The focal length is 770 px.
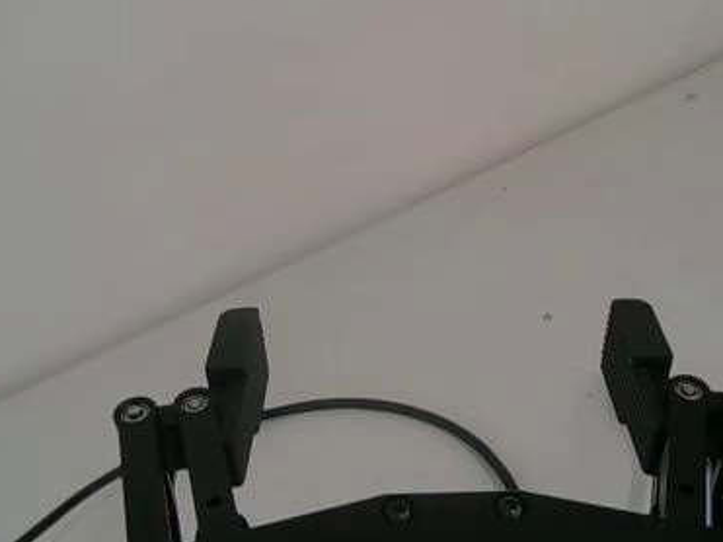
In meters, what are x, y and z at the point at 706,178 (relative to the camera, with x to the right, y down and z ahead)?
(0.247, -0.066, 0.534)

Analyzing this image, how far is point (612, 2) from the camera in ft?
1.931

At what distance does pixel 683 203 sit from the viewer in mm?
510

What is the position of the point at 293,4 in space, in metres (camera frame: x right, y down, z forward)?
(-0.041, -0.161, 0.471)

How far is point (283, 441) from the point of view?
38.2 cm

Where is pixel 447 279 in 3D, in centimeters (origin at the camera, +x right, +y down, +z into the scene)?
(5.4, 0.6, 47.5)

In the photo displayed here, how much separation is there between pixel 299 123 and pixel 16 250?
0.184 m

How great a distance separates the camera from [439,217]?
54.5 cm

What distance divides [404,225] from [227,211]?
0.412ft

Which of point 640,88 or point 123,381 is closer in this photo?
point 123,381

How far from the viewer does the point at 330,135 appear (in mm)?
517

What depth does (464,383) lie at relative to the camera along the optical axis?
15.46 inches

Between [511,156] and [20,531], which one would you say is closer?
[20,531]

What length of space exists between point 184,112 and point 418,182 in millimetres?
181

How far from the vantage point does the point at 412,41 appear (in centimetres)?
52.0

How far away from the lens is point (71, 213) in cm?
44.8

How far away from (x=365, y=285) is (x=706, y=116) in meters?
0.344

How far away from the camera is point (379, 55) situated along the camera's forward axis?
511mm

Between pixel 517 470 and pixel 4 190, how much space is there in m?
0.306

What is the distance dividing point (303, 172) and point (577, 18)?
0.247 m
